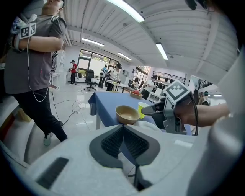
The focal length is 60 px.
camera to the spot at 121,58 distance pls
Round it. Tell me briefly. Close to 15 ft.
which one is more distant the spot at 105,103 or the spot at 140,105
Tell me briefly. The spot at 105,103, I'd say.
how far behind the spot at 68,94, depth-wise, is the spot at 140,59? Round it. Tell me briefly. 7 ft.
